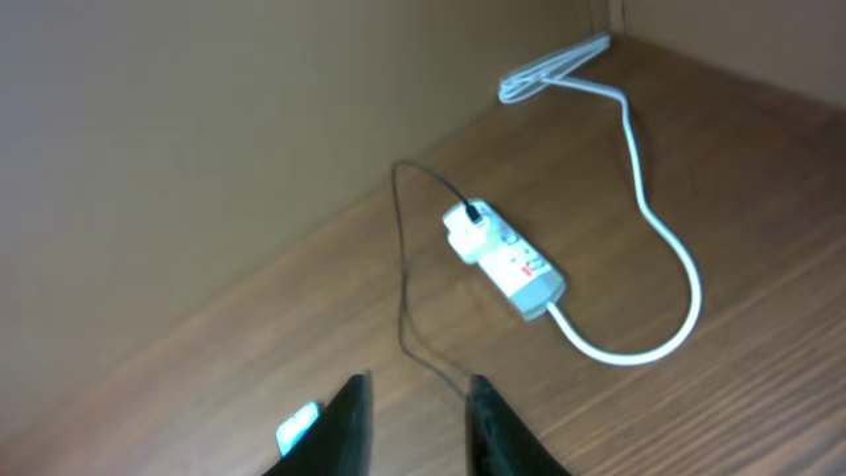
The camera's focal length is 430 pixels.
[request] depth from camera for the white adapter at pixel <489, 245>
Reply in plain English.
[reply] 55.7 cm or so.
[request] To pick up the white adapter at pixel <489, 245>, how wide is it across? Reply in plain English.
[reply] My estimate is 6.6 cm.
